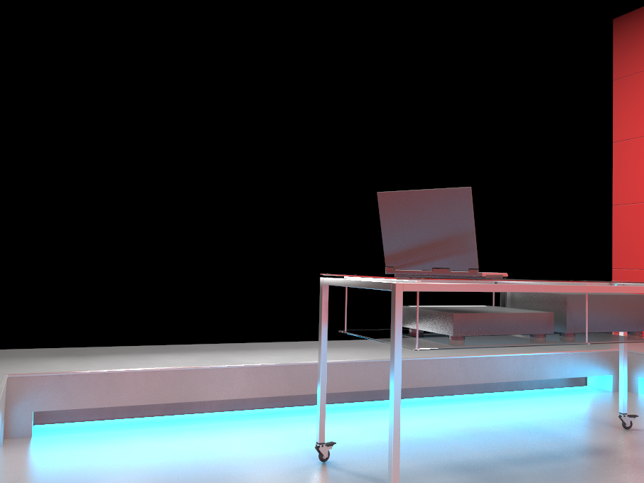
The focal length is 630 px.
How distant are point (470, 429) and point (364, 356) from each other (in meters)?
0.69

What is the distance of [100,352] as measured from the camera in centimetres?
320

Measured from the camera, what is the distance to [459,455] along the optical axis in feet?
8.01

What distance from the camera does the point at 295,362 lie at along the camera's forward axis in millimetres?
3020

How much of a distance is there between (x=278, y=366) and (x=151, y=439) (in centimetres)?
68

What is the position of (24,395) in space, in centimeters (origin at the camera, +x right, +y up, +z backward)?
(-120, -62, -254)

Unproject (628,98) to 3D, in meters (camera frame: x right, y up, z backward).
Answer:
(2.37, 1.11, -4.87)

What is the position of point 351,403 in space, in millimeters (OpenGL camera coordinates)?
(155, -852, -3328)

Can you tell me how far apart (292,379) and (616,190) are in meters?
3.30

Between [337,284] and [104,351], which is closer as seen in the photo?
[337,284]

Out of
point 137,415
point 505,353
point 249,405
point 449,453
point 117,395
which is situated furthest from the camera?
point 505,353

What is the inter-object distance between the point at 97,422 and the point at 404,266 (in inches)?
63.2

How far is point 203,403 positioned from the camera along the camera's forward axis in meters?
3.03

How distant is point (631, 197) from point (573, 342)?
10.3 ft

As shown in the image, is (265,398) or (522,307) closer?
(522,307)

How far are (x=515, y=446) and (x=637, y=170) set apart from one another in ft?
9.96

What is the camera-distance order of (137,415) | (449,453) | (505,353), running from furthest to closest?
(505,353) > (137,415) > (449,453)

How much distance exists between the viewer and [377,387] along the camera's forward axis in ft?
10.4

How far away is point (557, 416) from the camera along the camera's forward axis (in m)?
3.14

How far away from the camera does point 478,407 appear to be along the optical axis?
10.8 feet

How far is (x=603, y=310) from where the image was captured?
2368 mm

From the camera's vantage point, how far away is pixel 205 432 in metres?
2.67
